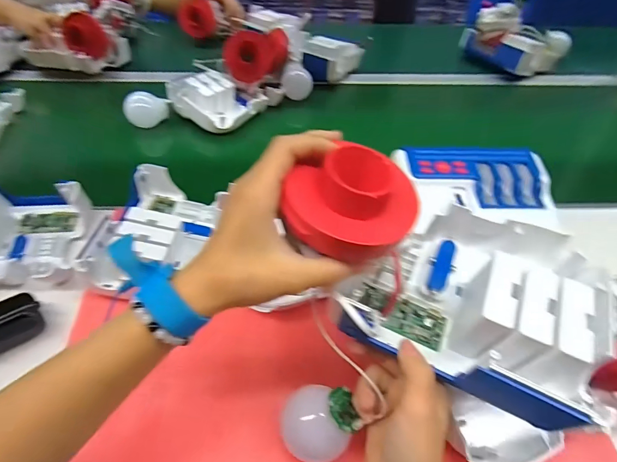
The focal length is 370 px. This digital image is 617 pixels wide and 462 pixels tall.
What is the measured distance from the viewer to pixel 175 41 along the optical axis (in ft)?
3.291

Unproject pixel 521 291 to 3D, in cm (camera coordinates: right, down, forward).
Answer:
(14.3, 4.2, 25.1)

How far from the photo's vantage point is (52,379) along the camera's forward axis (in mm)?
201

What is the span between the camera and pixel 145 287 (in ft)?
0.704

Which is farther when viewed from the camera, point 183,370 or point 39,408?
point 183,370

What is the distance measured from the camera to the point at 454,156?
45.1 cm

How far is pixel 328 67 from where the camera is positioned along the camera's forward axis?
2.608 feet

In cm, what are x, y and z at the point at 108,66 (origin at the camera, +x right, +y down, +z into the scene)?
(-44.2, -36.1, 82.1)

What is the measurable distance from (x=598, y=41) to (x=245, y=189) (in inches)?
44.15

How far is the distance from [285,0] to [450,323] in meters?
2.124

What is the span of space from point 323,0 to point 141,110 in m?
1.740

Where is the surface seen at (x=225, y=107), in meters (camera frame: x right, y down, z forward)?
(-0.160, -0.232, 0.709)

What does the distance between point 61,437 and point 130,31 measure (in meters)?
1.077

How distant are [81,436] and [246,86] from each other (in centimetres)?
66.0

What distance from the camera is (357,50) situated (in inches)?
34.03

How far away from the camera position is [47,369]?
0.205m

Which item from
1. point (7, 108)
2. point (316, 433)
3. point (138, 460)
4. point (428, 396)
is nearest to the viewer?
point (428, 396)

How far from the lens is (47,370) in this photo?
203 mm

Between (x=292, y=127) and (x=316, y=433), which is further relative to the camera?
(x=292, y=127)

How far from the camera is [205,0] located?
94.0cm

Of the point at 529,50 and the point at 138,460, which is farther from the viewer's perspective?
the point at 529,50

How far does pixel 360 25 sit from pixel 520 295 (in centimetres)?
208.0

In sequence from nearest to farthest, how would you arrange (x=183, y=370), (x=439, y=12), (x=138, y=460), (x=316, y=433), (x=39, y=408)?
(x=39, y=408) < (x=316, y=433) < (x=138, y=460) < (x=183, y=370) < (x=439, y=12)
